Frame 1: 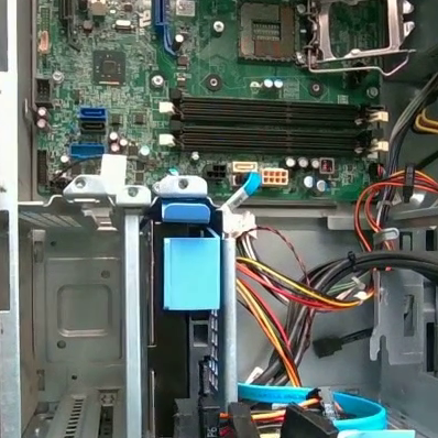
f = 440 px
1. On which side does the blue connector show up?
left
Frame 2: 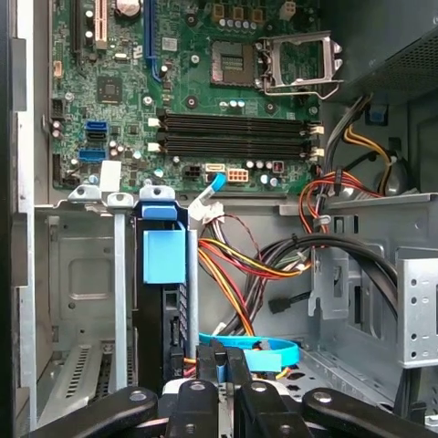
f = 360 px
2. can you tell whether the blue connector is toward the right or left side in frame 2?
left
